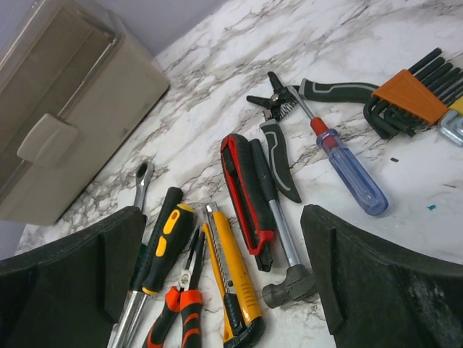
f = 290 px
if the hand moves 200mm straight ahead, does it still fall short of the toolbox seen at column 81, row 83
A. No
B. Yes
B.
Are my fingertips within 200mm of the yellow utility knife seen at column 244, row 325?
A. No
B. Yes
B.
How far left or right should I steer the arm to line up with the toolbox seen at column 81, row 83?
A. 227mm left
B. 227mm right
A.
